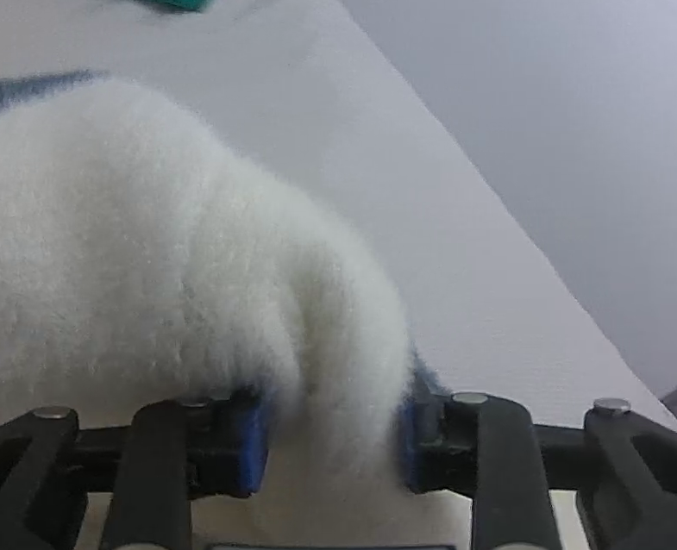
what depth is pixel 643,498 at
~0.070 m
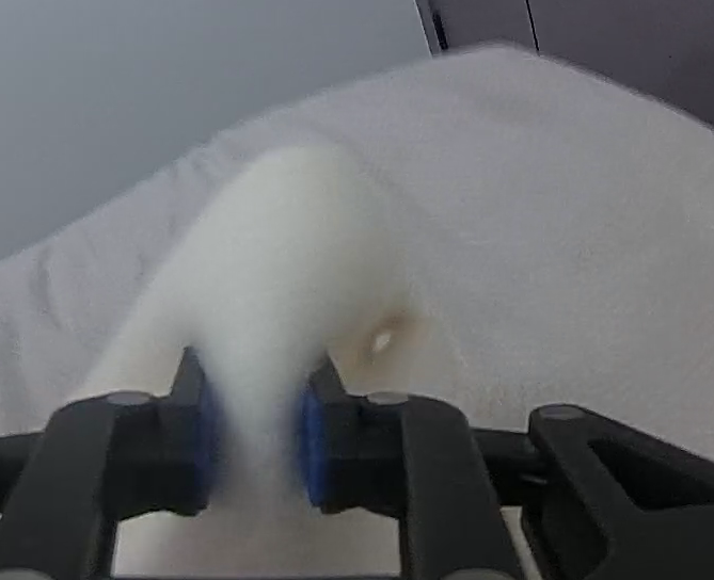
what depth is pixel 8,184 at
~1.413 m
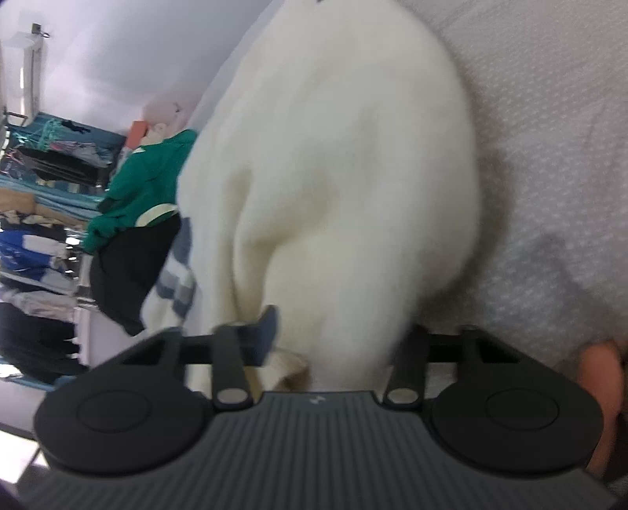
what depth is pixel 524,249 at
~0.098 m
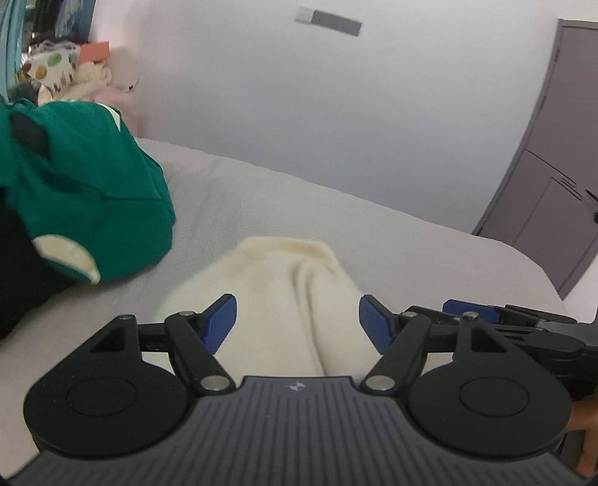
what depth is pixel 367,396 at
~0.056 m
